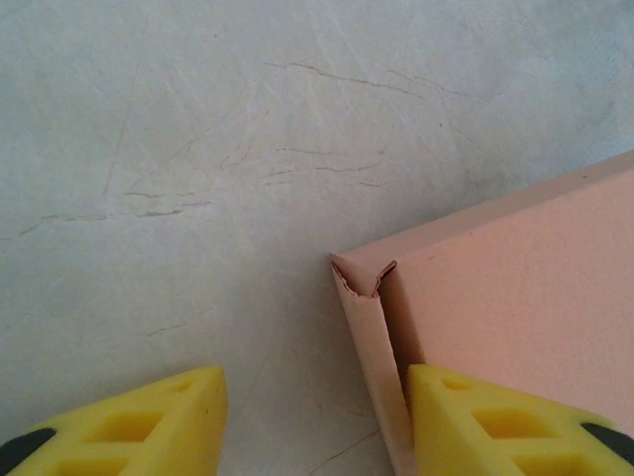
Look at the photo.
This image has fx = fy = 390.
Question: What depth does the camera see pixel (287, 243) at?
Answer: 113 mm

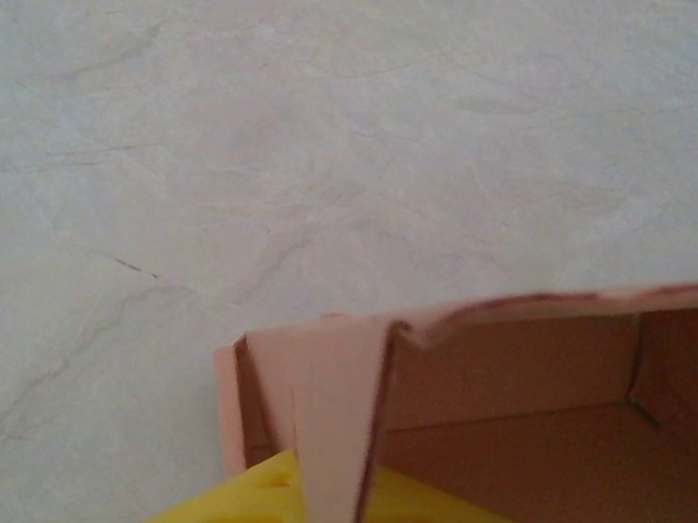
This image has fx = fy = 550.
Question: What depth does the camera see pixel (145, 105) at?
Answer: 242 mm

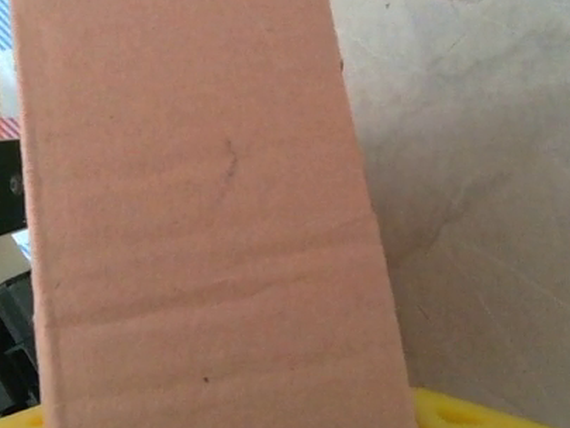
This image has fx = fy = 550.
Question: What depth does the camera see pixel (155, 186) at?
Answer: 70 mm

